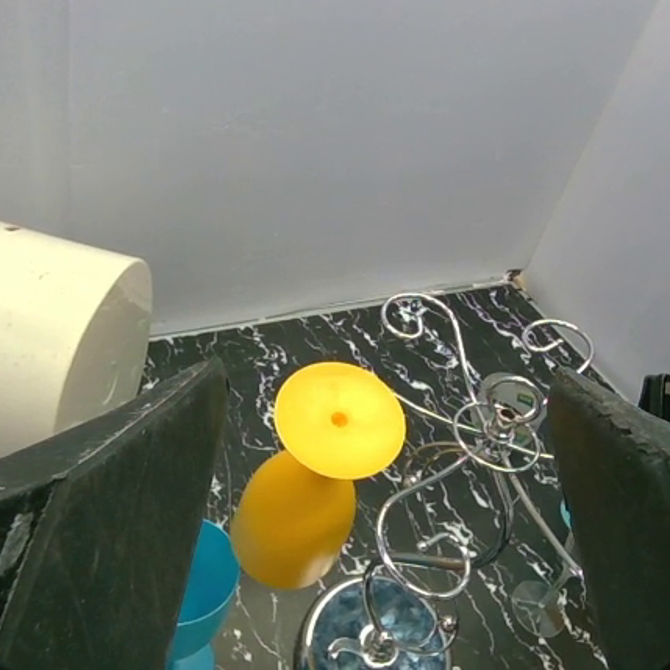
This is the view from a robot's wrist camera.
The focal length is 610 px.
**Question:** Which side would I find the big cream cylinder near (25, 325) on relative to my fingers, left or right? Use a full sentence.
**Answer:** To bring the tool in line with the big cream cylinder near (25, 325), nudge it left.

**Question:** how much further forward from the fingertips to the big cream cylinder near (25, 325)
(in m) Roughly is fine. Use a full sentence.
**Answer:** Along the tool axis, the big cream cylinder near (25, 325) sits beyond the tool tip by 0.19m.

